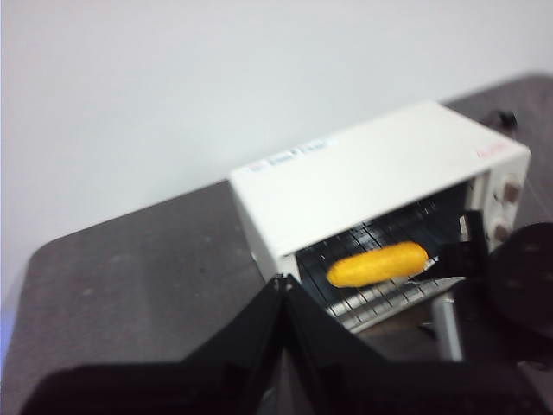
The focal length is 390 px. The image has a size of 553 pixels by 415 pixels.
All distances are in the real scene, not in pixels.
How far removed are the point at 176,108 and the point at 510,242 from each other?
684 millimetres

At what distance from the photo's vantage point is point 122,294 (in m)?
0.71

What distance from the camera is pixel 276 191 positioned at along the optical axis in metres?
0.52

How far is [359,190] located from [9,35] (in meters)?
0.63

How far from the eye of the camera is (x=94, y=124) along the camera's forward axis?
770mm

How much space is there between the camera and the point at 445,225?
1.907 feet

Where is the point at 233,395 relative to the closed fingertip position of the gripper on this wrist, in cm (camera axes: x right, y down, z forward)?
(-0.9, -0.1, -6.2)

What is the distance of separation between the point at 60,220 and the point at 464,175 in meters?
0.80

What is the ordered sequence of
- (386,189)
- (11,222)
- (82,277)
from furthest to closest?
(11,222) > (82,277) > (386,189)

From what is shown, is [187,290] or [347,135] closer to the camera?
[347,135]

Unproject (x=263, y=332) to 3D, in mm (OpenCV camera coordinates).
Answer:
(-5, 28, 90)

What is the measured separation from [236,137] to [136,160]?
0.721ft

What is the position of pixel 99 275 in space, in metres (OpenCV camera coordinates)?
(-0.352, 0.129, 0.757)

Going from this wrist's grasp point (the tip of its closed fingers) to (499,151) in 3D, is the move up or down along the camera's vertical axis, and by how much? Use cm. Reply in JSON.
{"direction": "up", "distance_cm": 10.1}

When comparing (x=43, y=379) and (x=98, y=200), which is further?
(x=98, y=200)

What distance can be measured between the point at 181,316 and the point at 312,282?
0.23 meters

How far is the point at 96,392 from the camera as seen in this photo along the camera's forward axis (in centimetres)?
5.2

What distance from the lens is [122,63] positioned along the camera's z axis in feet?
2.38

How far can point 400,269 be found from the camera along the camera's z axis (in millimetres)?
499

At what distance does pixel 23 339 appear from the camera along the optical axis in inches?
26.22

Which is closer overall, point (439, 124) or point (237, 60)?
point (439, 124)

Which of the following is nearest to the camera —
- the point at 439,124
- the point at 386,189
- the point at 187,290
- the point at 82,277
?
the point at 386,189

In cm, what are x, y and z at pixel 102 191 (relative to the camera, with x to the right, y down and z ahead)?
(-39.1, -3.6, 85.4)

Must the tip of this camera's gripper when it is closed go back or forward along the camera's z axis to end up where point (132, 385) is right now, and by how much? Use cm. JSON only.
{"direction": "back", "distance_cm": 7.0}

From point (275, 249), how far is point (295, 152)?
202mm

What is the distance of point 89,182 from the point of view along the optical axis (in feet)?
2.73

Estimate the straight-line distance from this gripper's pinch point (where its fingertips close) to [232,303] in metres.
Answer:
0.55
